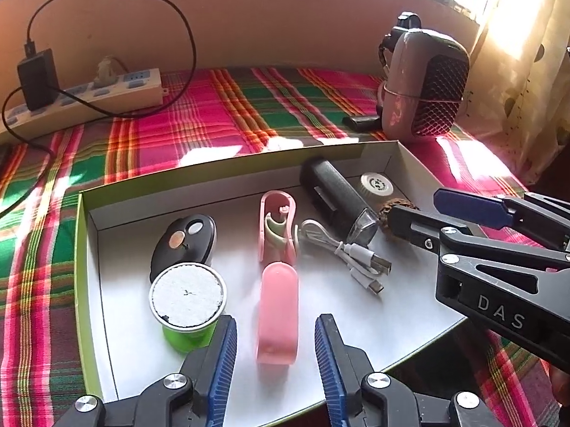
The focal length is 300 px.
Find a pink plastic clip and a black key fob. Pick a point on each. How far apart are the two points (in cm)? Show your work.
Pink plastic clip: pixel (278, 310), depth ≈ 13.3 cm
Black key fob: pixel (189, 237), depth ≈ 15.6 cm
Difference in the image plane ≈ 5.8 cm
Depth difference = 15.6 − 13.3 = 2.3 cm
Total distance = √(difference in the image plane² + depth difference²) = √(5.8² + 2.3²) = 6.2 cm
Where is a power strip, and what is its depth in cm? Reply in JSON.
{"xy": [137, 90], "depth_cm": 27.2}
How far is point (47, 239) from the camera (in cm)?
16.7
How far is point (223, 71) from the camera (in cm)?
38.5
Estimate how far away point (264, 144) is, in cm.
25.6
